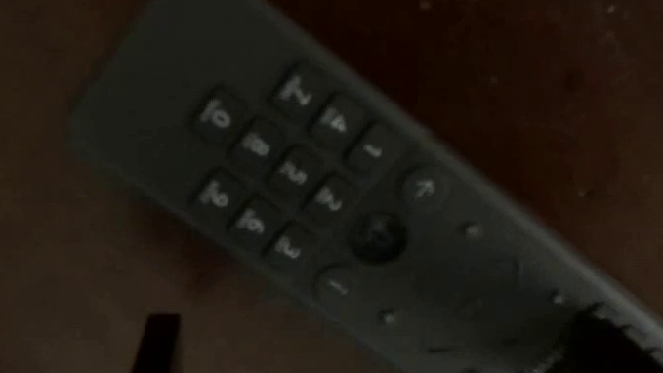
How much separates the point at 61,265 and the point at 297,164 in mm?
71

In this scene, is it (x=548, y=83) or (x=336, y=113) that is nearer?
(x=336, y=113)

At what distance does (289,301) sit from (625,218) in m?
0.08

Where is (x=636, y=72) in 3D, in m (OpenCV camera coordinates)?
(0.065, -0.024, 0.169)

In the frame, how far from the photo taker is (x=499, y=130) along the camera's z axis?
170mm

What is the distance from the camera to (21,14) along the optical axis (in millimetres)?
156

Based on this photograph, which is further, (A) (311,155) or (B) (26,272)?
(B) (26,272)

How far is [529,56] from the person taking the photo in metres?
0.17

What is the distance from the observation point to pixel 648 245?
0.18 m

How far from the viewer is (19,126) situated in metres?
0.16

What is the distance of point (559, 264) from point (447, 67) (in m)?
0.05

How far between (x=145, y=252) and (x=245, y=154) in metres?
0.05

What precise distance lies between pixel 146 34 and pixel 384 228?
60 millimetres

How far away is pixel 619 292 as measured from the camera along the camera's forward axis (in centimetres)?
16.2

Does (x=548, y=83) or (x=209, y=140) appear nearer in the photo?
(x=209, y=140)

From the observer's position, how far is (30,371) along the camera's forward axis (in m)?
0.18

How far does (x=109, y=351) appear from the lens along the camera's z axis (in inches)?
7.02

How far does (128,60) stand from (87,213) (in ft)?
0.17

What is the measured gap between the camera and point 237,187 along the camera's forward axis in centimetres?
14.2

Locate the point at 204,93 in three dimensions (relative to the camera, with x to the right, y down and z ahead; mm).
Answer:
(-24, -18, 136)

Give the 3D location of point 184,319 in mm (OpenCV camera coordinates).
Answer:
(-38, 34, 177)
